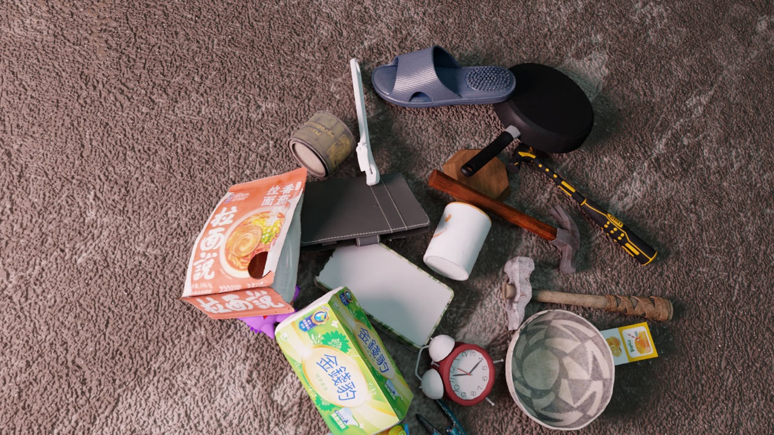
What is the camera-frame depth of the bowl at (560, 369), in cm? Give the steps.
Edge pixels: (560, 309), (560, 430)
Real size parallel to the image plane ~ 19.0 cm
Size in the image = 430 - 309 = 121 px
Focal length ~ 550 px
Distance from the camera = focal length * real size / size in the image = 550 * 19.0 / 121 = 86.4 cm
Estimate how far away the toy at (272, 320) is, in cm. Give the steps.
Edge pixels: (240, 320), (299, 287)
Real size parallel to the image plane ~ 10.1 cm
Size in the image = sqrt((299 - 240)**2 + (320 - 287)**2) = 68 px
Distance from the camera = focal length * real size / size in the image = 550 * 10.1 / 68 = 81.7 cm
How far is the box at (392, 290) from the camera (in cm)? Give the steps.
Edge pixels: (332, 253), (438, 324)
Real size parallel to the image plane ~ 20.3 cm
Size in the image = sqrt((438 - 332)**2 + (324 - 253)**2) = 128 px
Distance from the camera = focal length * real size / size in the image = 550 * 20.3 / 128 = 87.2 cm
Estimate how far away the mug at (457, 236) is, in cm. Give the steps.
Edge pixels: (473, 205), (442, 275)
Real size parallel to the image plane ~ 12.7 cm
Size in the image = sqrt((473 - 442)**2 + (275 - 205)**2) = 77 px
Distance from the camera = focal length * real size / size in the image = 550 * 12.7 / 77 = 90.7 cm
